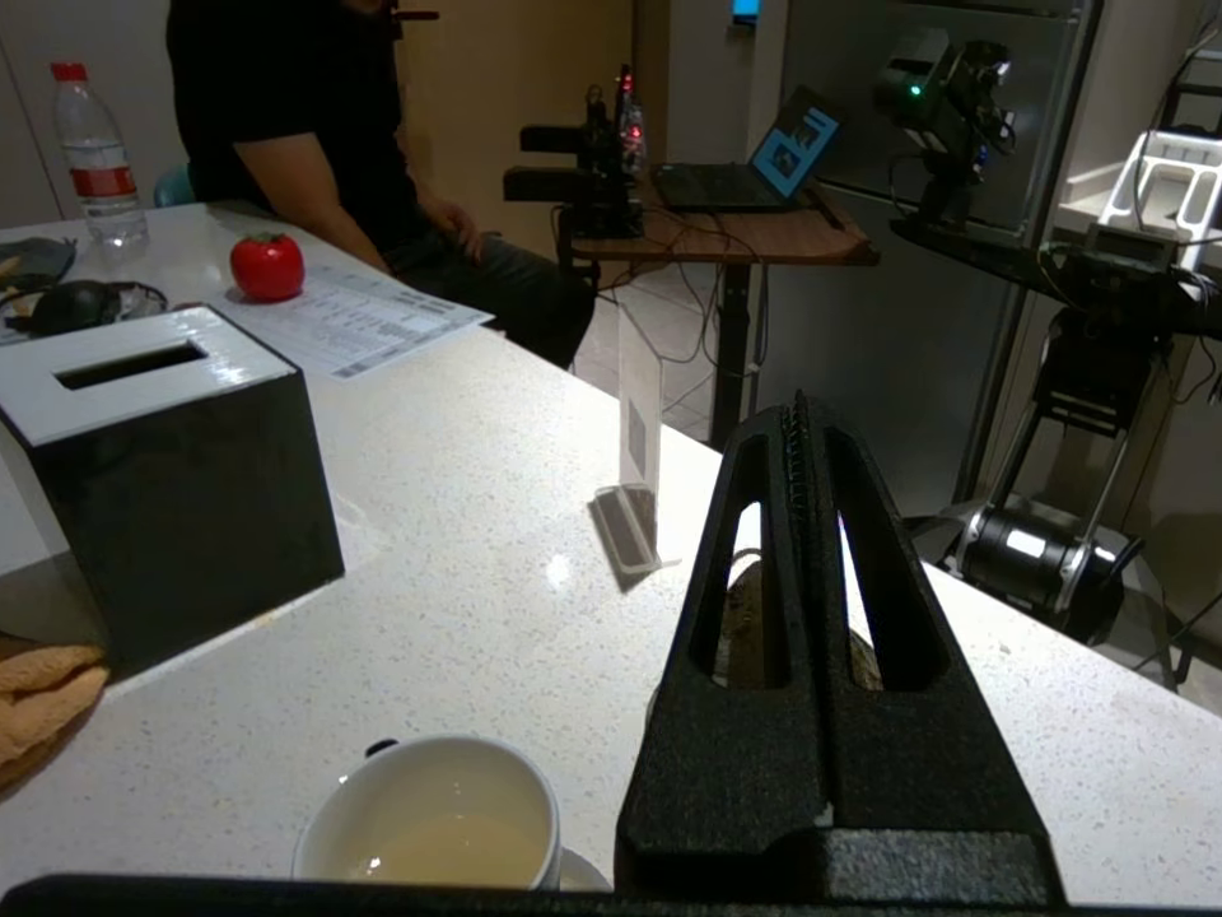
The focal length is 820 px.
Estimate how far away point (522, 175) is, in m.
1.356
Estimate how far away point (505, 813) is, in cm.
31.0
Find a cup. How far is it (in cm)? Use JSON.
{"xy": [429, 815], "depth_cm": 31.8}
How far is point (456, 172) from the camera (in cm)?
276.3
